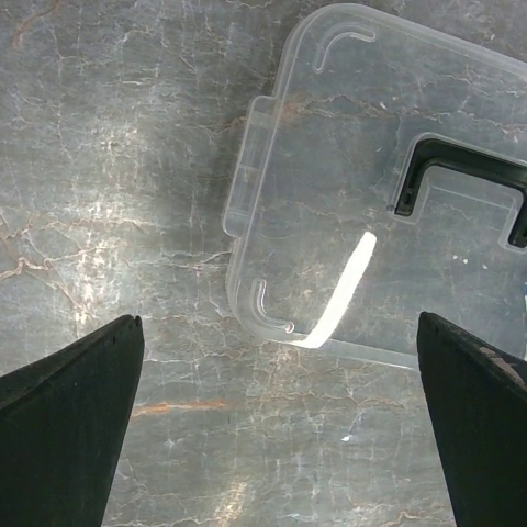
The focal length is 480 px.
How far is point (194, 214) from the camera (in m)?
0.244
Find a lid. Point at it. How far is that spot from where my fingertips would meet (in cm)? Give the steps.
Where the fingertips would meet: at (278, 324), depth ≈ 14.9 cm
Lid: at (449, 178), depth ≈ 23.8 cm
Ahead = object depth - fingertip depth = 23.8 - 14.9 = 8.9 cm
Right of the fingertips ≈ 8.5 cm
Down from the fingertips ≈ -6.2 cm
Straight-line distance = sqrt(ahead^2 + right^2 + down^2) = sqrt(8.9^2 + 8.5^2 + (-6.2)^2) = 13.8 cm
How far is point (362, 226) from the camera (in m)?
0.261
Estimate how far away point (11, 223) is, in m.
0.231
